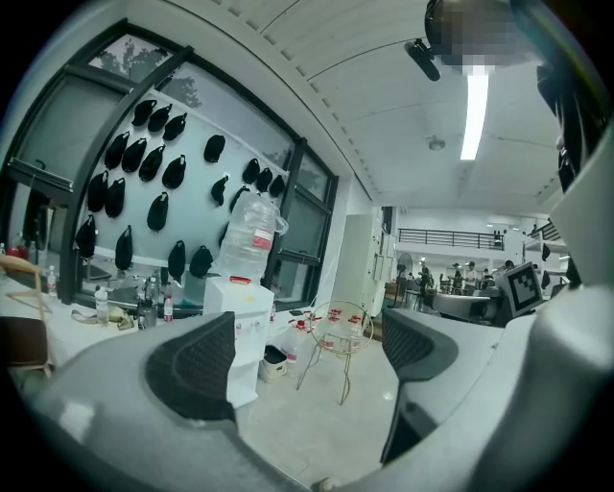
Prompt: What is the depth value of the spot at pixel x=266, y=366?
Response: 90.4 centimetres

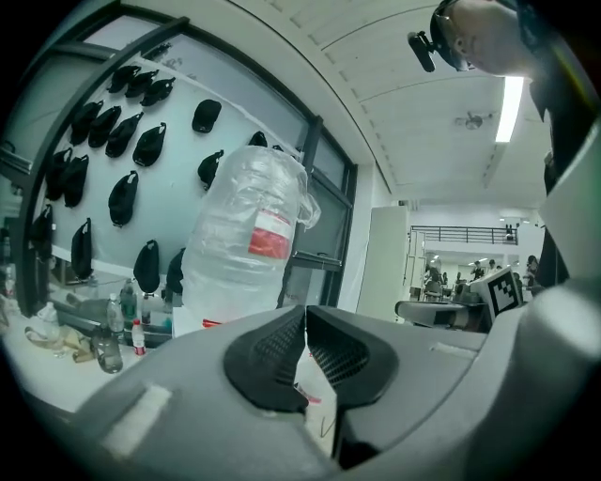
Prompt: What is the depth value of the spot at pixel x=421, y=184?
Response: 226.4 centimetres

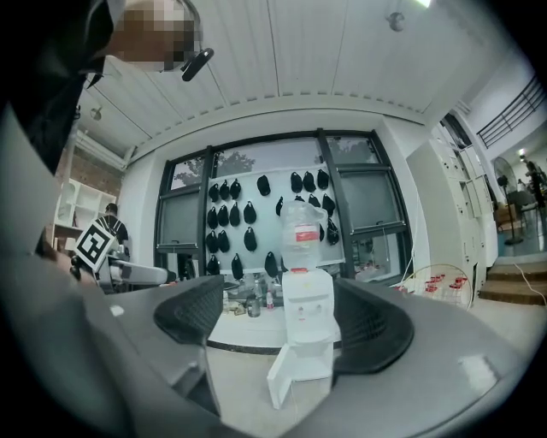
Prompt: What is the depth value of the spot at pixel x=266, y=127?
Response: 158.0 centimetres

